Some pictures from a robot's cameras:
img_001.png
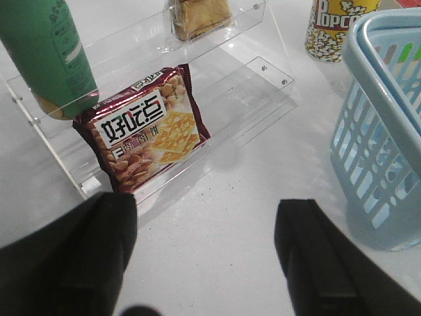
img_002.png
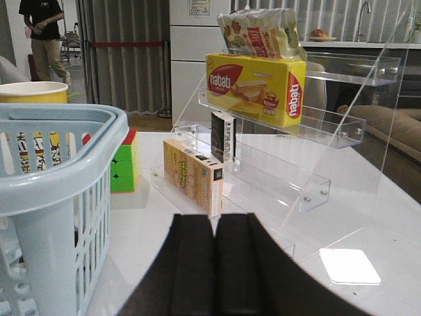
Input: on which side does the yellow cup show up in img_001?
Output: Right
